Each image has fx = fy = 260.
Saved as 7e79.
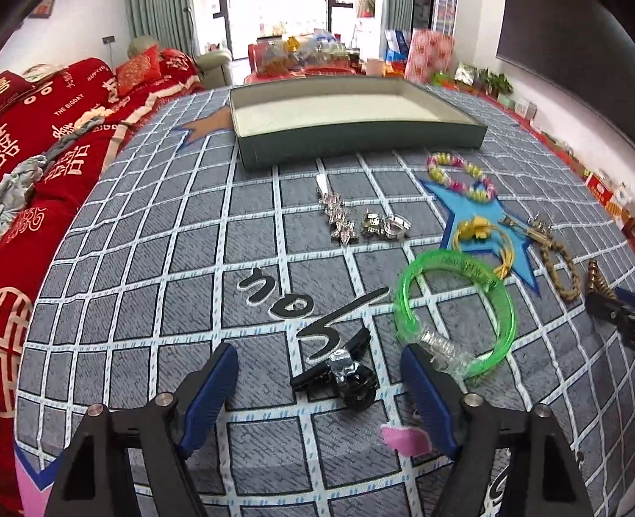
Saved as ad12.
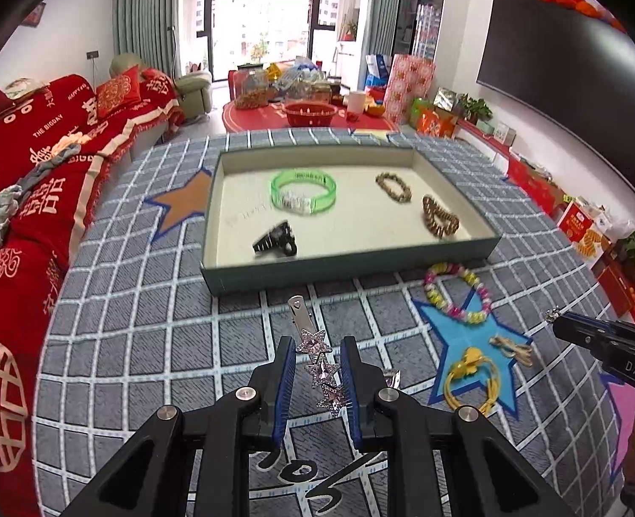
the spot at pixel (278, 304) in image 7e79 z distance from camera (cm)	13.7
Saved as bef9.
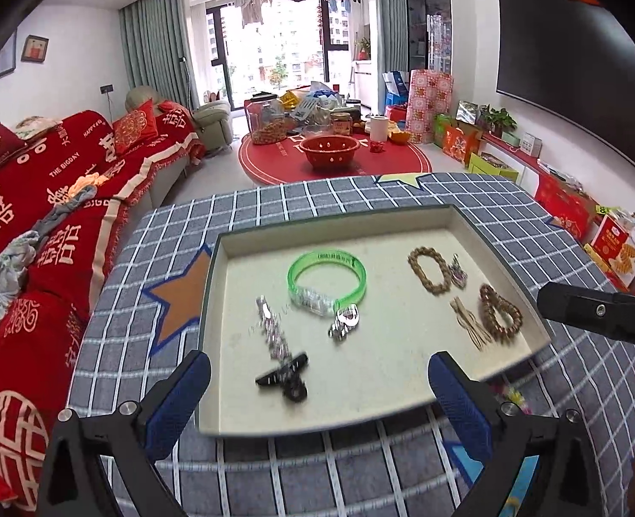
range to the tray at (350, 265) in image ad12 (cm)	20.5
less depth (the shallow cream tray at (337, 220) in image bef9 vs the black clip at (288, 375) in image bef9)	black clip
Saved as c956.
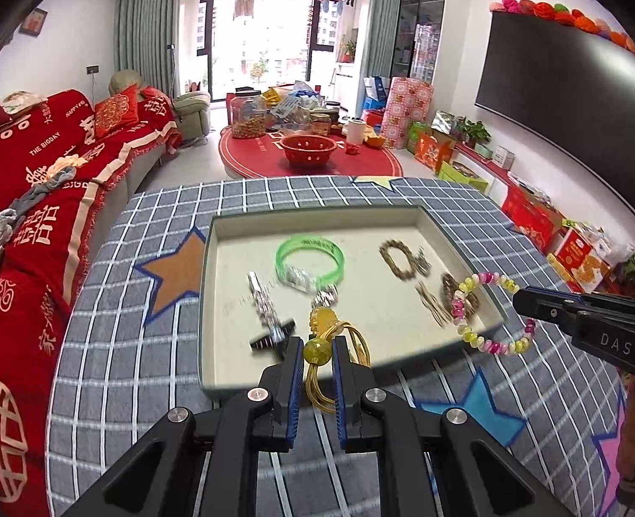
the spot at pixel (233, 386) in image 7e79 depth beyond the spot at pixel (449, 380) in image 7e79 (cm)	2.7
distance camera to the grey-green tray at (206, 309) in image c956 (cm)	21.4
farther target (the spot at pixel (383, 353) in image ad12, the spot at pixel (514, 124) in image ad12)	spot at pixel (514, 124) in image ad12
